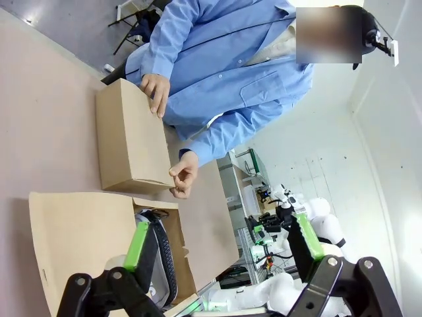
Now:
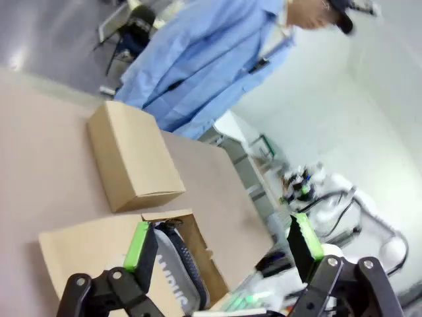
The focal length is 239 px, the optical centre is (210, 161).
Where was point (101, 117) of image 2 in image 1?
[114, 92]
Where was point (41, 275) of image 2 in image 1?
[20, 236]
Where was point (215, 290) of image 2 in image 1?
[184, 288]
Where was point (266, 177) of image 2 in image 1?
[245, 192]
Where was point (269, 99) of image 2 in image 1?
hidden
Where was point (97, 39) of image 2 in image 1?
[115, 16]
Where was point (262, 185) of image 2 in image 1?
[240, 197]
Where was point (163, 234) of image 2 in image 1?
[149, 222]
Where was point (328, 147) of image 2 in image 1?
[310, 176]
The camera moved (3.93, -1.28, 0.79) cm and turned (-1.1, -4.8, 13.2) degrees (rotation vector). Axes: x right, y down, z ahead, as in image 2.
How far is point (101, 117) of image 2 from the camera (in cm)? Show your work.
In image 1: (114, 92)
Lens distortion: too large to triangulate
Estimated depth ~ 50.2 cm
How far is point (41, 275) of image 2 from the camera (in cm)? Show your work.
In image 1: (20, 236)
Lens distortion: too large to triangulate
Estimated depth ~ 27.7 cm
